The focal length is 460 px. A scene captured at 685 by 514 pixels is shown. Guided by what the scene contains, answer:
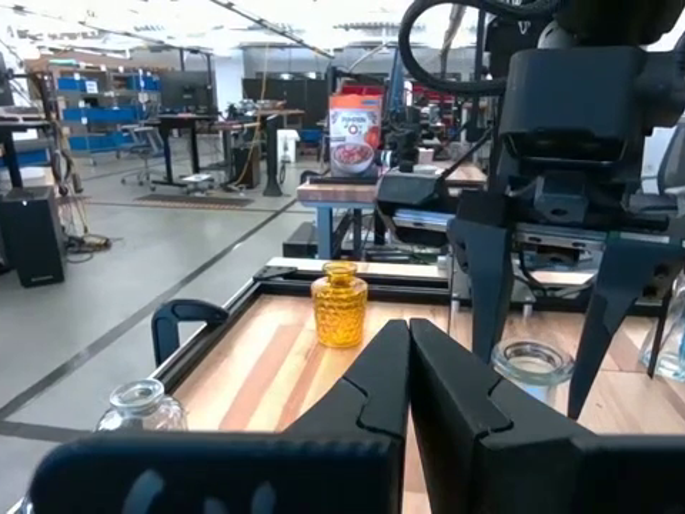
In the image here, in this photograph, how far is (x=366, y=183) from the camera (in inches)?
71.19

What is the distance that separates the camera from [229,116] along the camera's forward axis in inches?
225.76

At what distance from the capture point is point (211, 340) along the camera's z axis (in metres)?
0.600

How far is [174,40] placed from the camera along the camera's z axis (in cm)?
525.9

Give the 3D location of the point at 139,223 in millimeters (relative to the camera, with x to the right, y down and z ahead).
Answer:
(-2012, -331, 4704)

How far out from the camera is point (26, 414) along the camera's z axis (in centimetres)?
189.0

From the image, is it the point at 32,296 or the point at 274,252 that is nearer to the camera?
the point at 32,296

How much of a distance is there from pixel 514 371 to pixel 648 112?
0.377ft

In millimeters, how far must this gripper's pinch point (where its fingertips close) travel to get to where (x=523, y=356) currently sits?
114

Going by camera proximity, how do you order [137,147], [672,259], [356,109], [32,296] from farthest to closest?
[137,147] > [32,296] > [356,109] > [672,259]

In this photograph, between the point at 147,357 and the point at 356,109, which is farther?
the point at 147,357

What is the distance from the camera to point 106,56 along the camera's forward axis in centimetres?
527.8

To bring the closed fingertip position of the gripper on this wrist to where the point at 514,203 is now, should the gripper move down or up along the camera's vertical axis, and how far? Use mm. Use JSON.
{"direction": "up", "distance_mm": 46}

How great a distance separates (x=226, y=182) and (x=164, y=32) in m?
1.813

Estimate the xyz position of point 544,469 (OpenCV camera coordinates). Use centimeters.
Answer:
(1.9, 2.0, 4.3)

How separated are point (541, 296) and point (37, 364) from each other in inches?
93.66

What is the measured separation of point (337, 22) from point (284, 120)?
1.337m

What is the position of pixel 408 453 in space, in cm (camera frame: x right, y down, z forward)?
(5.9, 17.4, 40.4)

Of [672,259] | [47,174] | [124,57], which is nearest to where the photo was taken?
[672,259]

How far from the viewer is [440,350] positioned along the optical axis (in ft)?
0.280

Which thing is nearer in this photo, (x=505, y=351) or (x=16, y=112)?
(x=505, y=351)

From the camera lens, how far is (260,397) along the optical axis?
494 mm

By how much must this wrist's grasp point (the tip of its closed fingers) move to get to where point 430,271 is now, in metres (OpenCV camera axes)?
(0.142, 0.007, 0.717)

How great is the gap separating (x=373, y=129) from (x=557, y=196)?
1.699 meters

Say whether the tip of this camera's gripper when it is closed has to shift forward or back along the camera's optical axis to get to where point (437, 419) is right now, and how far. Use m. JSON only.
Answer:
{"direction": "back", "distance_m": 0.031}

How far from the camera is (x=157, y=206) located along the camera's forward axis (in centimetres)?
542.3

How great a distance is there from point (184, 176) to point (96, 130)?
44.32 inches
